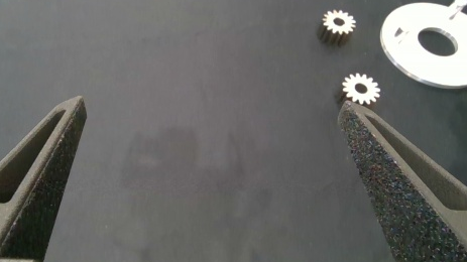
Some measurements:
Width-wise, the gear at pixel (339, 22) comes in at 1.4 inches.
